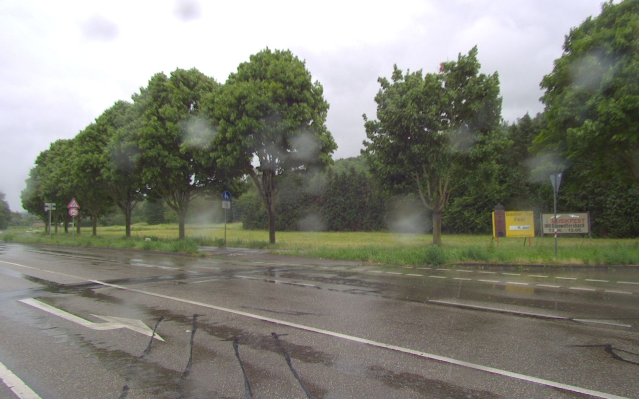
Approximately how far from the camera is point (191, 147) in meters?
23.1

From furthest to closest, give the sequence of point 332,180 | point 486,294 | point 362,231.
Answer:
point 332,180
point 362,231
point 486,294

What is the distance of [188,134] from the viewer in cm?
2362

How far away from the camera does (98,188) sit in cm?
4134

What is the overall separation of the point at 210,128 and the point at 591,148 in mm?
18636

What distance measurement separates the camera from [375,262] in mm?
16461

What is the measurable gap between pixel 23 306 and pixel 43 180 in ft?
172

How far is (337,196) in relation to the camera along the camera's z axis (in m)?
61.6

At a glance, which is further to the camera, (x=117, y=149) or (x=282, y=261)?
(x=117, y=149)

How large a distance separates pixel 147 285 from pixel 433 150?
1423 centimetres

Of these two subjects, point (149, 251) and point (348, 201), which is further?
point (348, 201)

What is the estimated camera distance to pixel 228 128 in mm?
22191

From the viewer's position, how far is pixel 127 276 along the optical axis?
1191cm

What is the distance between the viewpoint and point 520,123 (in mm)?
45792

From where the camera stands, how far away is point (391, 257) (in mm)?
16386

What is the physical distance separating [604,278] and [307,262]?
1031 centimetres

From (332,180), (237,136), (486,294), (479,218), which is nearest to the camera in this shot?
(486,294)

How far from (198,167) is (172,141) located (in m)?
6.82

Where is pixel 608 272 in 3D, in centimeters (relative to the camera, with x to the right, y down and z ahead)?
(926, 228, 1400)

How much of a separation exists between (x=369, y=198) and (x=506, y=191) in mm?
17559

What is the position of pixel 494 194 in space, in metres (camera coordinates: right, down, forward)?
(17.15, -0.43, 42.85)

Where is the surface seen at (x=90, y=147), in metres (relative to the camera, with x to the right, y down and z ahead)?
(-18.84, -4.14, 35.29)

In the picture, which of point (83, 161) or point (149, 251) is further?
point (83, 161)
